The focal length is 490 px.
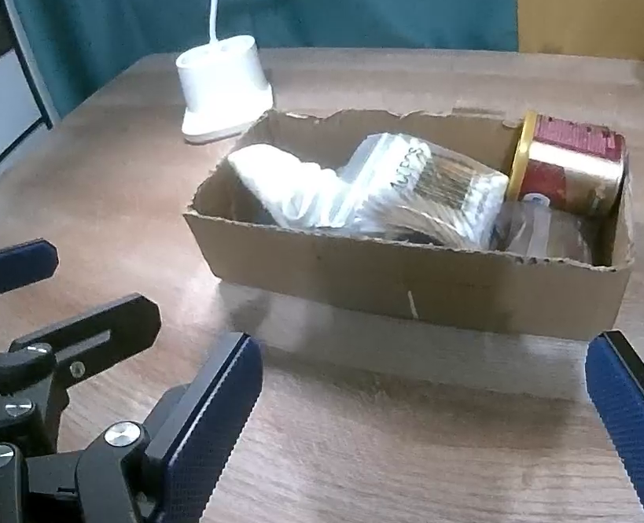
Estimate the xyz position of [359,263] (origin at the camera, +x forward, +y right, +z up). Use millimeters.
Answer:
(249, 19, -1)

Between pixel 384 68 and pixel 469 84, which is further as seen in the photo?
pixel 384 68

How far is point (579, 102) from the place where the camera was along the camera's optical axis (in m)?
0.405

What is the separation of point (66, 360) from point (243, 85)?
0.426 meters

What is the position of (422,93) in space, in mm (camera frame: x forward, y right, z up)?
(471, 101, 172)

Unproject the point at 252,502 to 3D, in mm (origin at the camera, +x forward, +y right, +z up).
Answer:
(227, -41, -123)

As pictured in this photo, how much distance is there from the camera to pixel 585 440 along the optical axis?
0.202 meters

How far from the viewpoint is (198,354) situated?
30.1 cm

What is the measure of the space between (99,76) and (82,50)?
57 mm

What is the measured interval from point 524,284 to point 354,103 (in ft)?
1.076

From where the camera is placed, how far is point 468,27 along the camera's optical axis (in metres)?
0.510

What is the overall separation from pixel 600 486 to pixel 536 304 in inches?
3.87

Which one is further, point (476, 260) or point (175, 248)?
point (175, 248)

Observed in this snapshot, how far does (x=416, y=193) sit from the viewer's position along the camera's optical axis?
0.238m

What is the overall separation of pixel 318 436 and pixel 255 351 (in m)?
0.144

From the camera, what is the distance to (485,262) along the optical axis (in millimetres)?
212

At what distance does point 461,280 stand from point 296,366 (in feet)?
0.361

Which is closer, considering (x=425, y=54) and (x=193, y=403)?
(x=193, y=403)

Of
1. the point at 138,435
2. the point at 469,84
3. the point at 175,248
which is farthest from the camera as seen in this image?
the point at 469,84

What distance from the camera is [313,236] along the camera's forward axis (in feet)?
0.802

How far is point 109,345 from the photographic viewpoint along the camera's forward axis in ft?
0.457

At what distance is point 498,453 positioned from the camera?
8.38 inches

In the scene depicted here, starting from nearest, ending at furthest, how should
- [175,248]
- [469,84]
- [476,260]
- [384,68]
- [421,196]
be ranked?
[476,260], [421,196], [175,248], [469,84], [384,68]
